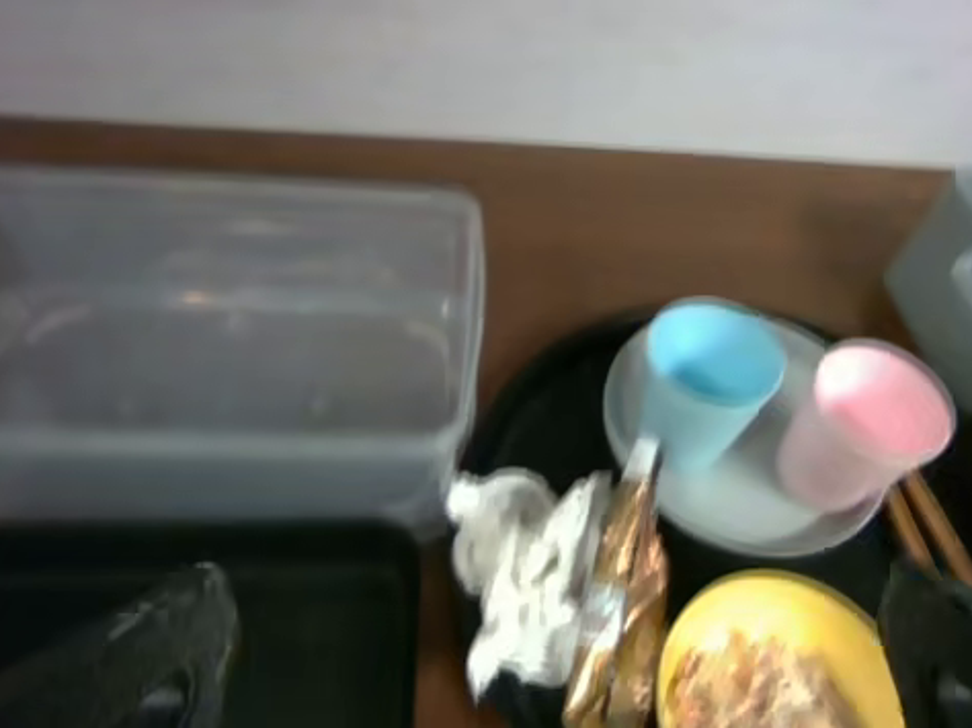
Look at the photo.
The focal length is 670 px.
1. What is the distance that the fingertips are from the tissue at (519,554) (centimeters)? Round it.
24cm.
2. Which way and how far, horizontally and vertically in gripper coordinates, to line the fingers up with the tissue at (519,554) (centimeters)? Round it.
2cm left, 16cm down.
